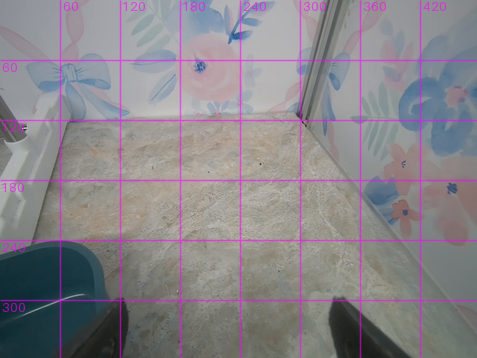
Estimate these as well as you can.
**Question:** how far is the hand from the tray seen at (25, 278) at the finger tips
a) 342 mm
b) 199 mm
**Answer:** b)

